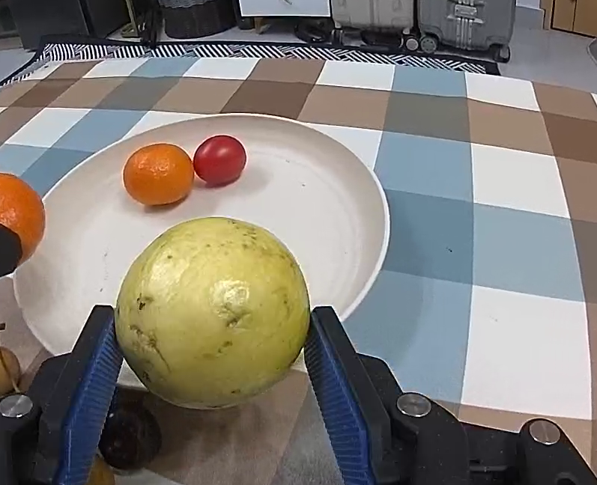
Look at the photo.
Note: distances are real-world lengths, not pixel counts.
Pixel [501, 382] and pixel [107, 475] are 6.6 inches apart.
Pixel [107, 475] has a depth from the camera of 5.9 inches.
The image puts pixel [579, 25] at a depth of 82.0 inches.
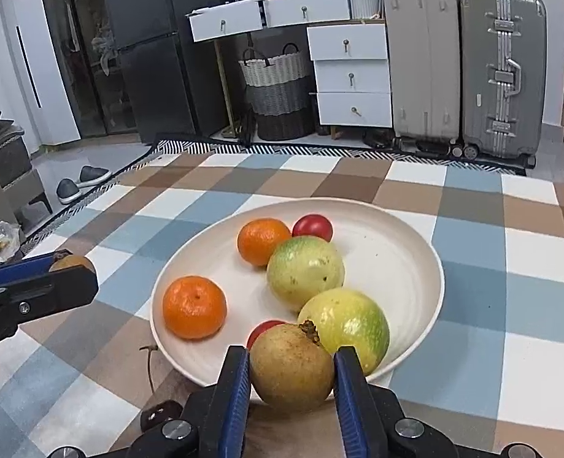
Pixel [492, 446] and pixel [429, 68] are 70.7 inches apart.
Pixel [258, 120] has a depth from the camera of 87.2 inches.
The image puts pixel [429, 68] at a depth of 62.7 inches.
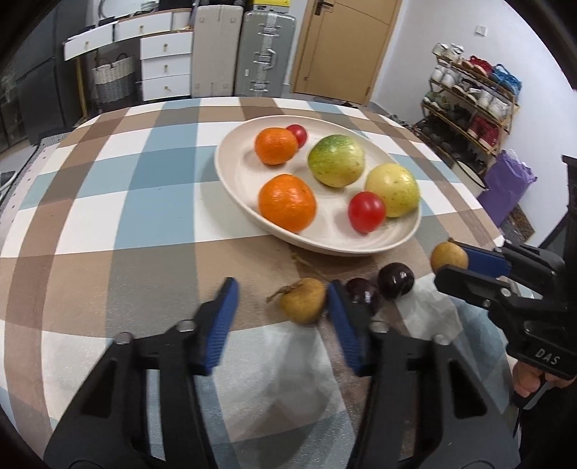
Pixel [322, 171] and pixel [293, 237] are 3.5 inches apart.
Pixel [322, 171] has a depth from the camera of 7.8 inches.
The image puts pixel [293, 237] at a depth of 5.4 inches.
